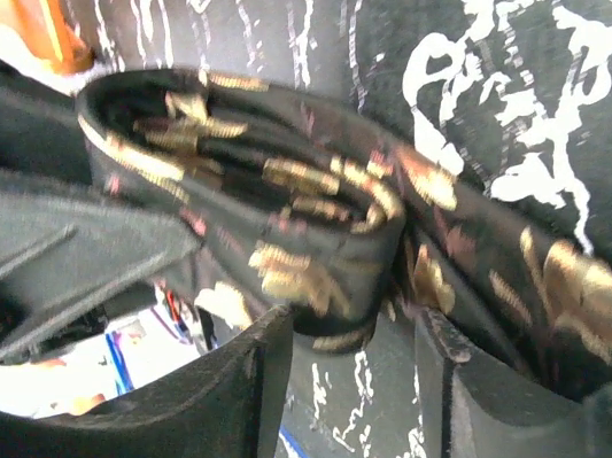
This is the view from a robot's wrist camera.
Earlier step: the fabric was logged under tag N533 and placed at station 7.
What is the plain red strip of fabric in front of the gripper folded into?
The fabric strip is not plain red but black with a pale floral or leafy pattern, and it is folded into a loop.
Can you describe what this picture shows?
A close-up from a gripper shows a folded length of dark patterned fabric lying on a dark surface with white markings, with cluttered colourful items off to the left.
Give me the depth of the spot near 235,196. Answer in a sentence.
The estimated depth of the spot near 235,196 from the camera is 13.5 cm.
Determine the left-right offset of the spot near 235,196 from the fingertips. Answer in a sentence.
To line the gripper up with the spot near 235,196, it needs to move 3.0 cm to the left.
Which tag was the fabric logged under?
The fabric was logged under tag N533.
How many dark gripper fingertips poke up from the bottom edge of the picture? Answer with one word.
Two
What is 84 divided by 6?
It is 14.
